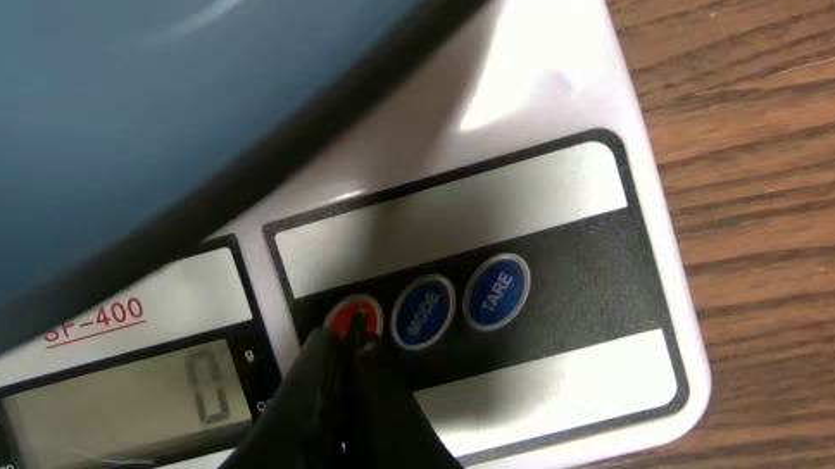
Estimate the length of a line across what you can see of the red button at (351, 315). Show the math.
Actual span ≈ 1.0 cm
Opposite edges: (328, 316), (381, 314)
Span in pixels = √((381 - 328)² + (316 - 314)²) = 53 px
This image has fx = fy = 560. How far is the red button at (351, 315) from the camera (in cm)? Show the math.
Distance from the camera = focal length × actual span / span in pixels = 560 × 1.0 / 53 = 10.6 cm
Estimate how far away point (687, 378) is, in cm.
10.3
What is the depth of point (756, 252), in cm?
11.6
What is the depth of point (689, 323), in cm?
10.2
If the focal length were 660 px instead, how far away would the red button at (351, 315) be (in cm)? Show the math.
Distance from the camera = focal length × actual span / span in pixels = 660 × 1.0 / 53 = 12.5 cm
